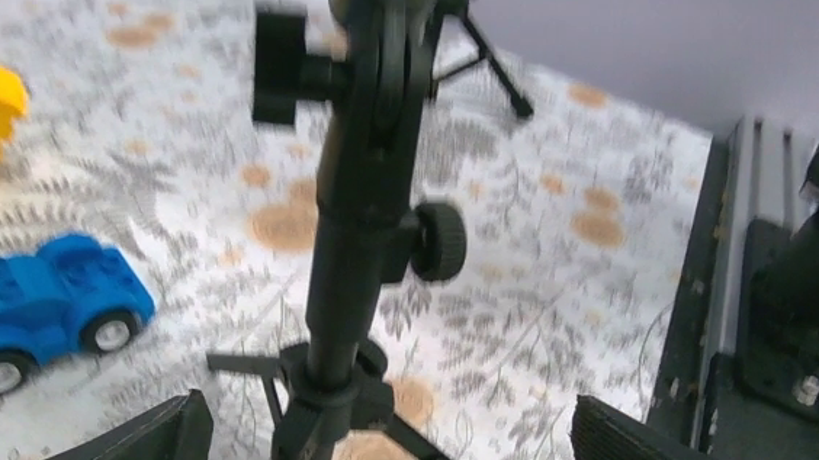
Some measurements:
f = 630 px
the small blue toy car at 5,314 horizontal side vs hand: left
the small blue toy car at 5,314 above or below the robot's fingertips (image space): above
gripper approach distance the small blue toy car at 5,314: 9 cm
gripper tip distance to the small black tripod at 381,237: 4 cm
